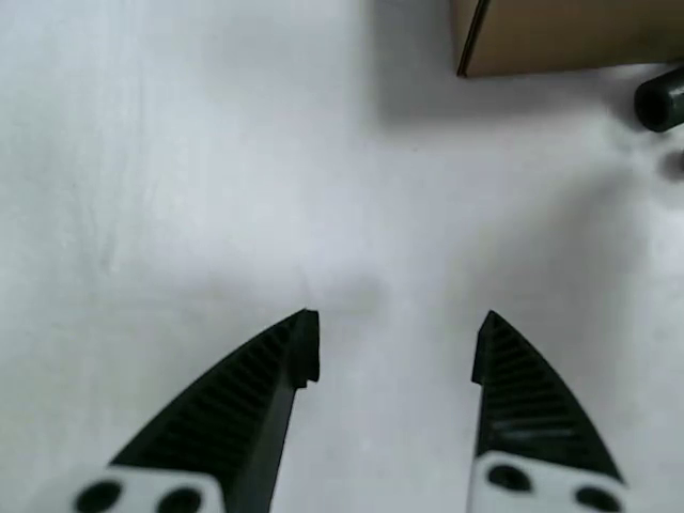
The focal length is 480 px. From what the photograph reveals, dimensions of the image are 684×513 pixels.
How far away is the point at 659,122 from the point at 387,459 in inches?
5.73

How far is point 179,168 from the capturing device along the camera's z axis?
0.184 meters

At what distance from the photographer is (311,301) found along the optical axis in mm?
171

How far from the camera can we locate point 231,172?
18.2 centimetres

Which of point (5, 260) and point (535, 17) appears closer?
point (535, 17)

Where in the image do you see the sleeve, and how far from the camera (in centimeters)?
(663,96), 15.9 centimeters

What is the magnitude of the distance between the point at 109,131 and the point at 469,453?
177 mm

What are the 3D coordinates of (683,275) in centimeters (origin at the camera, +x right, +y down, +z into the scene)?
(11.7, 0.6, 16.5)

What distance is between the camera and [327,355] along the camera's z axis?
0.167 metres

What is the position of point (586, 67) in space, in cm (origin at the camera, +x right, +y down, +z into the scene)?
(9.1, -7.1, 18.1)

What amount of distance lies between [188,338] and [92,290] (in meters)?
0.041

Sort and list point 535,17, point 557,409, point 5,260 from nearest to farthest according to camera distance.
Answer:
point 557,409 < point 535,17 < point 5,260

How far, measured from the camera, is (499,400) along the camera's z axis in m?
0.098

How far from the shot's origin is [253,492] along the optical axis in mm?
84

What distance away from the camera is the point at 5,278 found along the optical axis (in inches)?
7.08

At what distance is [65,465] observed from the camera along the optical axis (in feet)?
0.541

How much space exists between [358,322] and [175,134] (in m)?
0.101

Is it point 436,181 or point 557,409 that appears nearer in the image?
point 557,409
